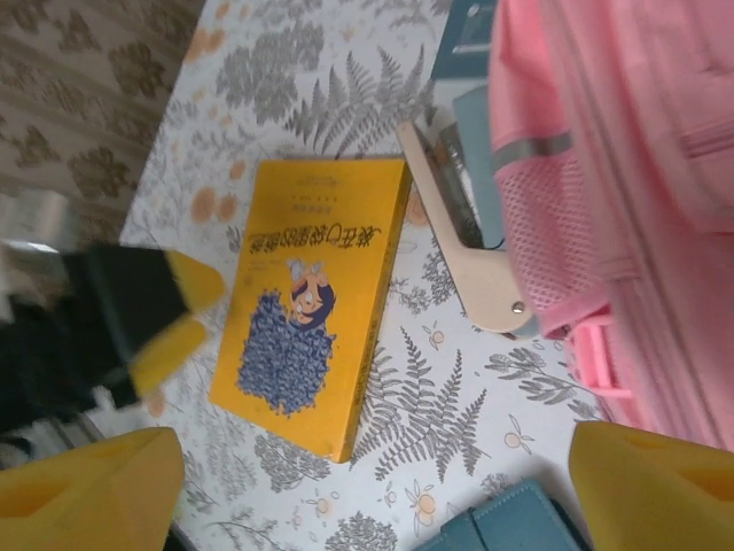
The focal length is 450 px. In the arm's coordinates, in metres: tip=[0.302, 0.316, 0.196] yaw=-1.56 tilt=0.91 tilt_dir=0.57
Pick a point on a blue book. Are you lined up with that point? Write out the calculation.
Blue book: pixel (462, 57)
Going straight down, the gripper lands at: (564, 422)
Error right in the image ~ -0.028 m
Error up in the image ~ 0.233 m
Image right, in the arm's axes = (cos(yaw), sin(yaw)) = (cos(-1.56), sin(-1.56)) = (0.011, -1.000)
Image up, in the arm's axes = (-sin(yaw), cos(yaw)) = (1.000, 0.011)
Move = error right * image right + error up * image up = -0.028 * (0.011, -1.000) + 0.233 * (1.000, 0.011) = (0.233, 0.031) m
Target = tip + move = (0.302, 0.316) + (0.233, 0.031) = (0.535, 0.347) m
Length of the move = sqrt(0.233**2 + 0.031**2) = 0.235 m
Lined up (within 0.02 m)? 0.235 >= 0.02, so no
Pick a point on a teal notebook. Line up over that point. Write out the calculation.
Teal notebook: pixel (470, 106)
Going straight down, the gripper lands at: (564, 422)
Error right in the image ~ -0.019 m
Error up in the image ~ 0.178 m
Image right, in the arm's axes = (cos(yaw), sin(yaw)) = (cos(-1.56), sin(-1.56)) = (0.011, -1.000)
Image up, in the arm's axes = (-sin(yaw), cos(yaw)) = (1.000, 0.011)
Move = error right * image right + error up * image up = -0.019 * (0.011, -1.000) + 0.178 * (1.000, 0.011) = (0.178, 0.021) m
Target = tip + move = (0.302, 0.316) + (0.178, 0.021) = (0.480, 0.337) m
Length of the move = sqrt(0.178**2 + 0.021**2) = 0.179 m
Lined up before moving (within 0.02 m)? 0.179 >= 0.02, so no
